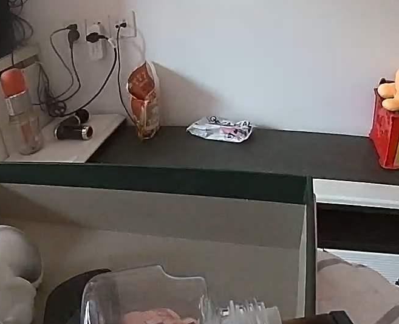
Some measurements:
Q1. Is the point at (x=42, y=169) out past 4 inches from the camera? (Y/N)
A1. Y

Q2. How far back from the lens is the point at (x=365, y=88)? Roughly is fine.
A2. 104 centimetres

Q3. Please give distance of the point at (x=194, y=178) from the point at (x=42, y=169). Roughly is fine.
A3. 11 centimetres

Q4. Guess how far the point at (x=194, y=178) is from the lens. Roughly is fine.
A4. 23 centimetres

